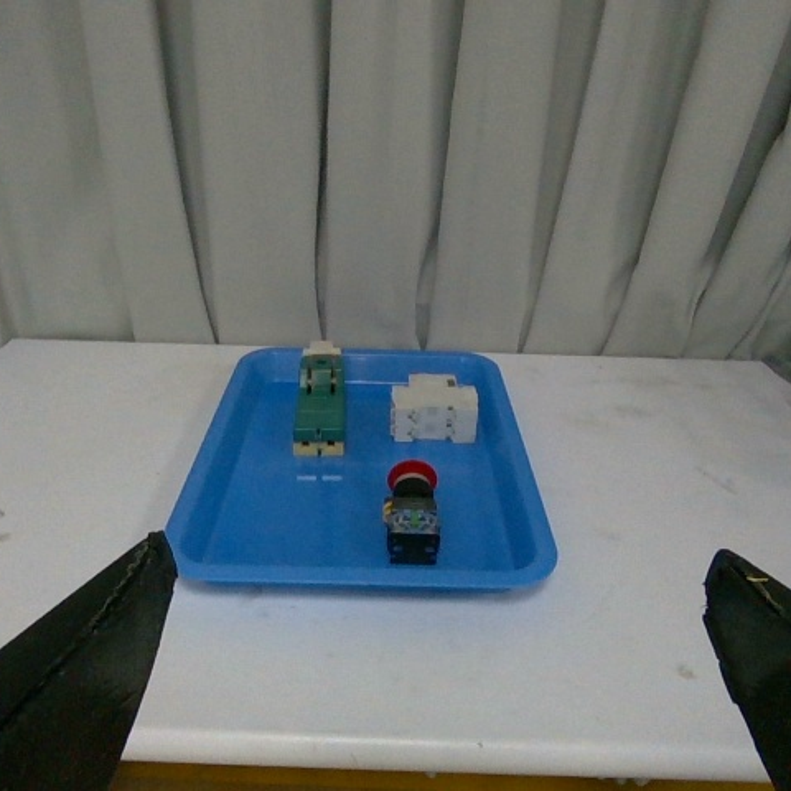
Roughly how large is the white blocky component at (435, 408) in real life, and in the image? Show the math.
True size ≈ 7.5 cm
Edges: (391, 408), (477, 408)
Apparent size = 477 - 391 = 86 px
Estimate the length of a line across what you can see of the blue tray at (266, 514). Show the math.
True size ≈ 26.0 cm
Edges: (193, 464), (531, 473)
Apparent size = √((531 - 193)² + (473 - 464)²) = 338 px
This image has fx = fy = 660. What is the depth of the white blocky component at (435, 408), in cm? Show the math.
Depth = focal length × true size / apparent size = 660 × 7.5 / 86 = 57.6 cm
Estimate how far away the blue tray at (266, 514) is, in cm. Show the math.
Depth = focal length × true size / apparent size = 660 × 26.0 / 338 = 50.8 cm
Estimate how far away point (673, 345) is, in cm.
73.7
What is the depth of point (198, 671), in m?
0.388
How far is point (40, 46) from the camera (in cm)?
58.4
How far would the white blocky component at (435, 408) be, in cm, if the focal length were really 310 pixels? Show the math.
Depth = focal length × true size / apparent size = 310 × 7.5 / 86 = 27.0 cm
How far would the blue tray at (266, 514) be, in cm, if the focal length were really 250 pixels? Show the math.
Depth = focal length × true size / apparent size = 250 × 26.0 / 338 = 19.2 cm
